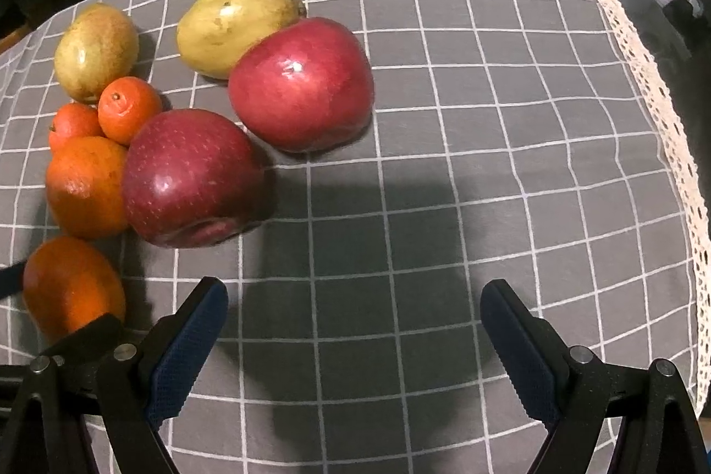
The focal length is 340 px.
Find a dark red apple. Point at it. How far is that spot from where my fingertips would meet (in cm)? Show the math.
Where the fingertips would meet: pixel (357, 285), depth ≈ 12.9 cm
Dark red apple: pixel (303, 90), depth ≈ 13.8 cm
Forward = object depth - fingertip depth = 13.8 - 12.9 = 0.9 cm
Right of the fingertips ≈ -2.3 cm
Down from the fingertips ≈ -7.9 cm
Distance = √(forward² + right² + down²) = √(0.9² + (-2.3)² + (-7.9)²) = 8.3 cm
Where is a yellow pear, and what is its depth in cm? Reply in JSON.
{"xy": [236, 13], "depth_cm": 15.7}
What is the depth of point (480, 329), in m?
0.158
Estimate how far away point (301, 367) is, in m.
0.150
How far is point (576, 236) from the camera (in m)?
0.168
